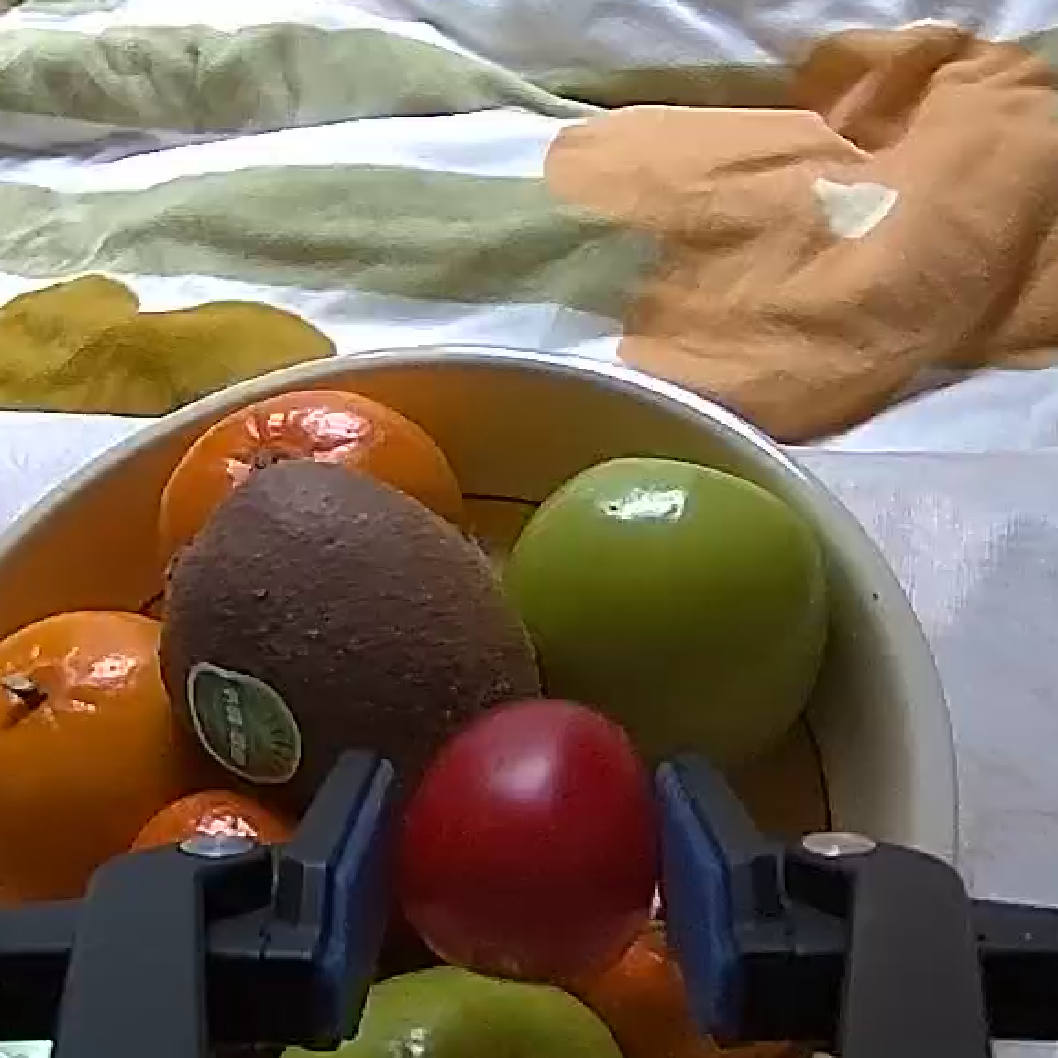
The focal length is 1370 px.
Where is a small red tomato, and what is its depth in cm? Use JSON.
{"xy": [527, 837], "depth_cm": 13.0}
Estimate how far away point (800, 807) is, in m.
0.221
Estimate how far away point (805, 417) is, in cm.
52.6
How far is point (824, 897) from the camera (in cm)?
10.0
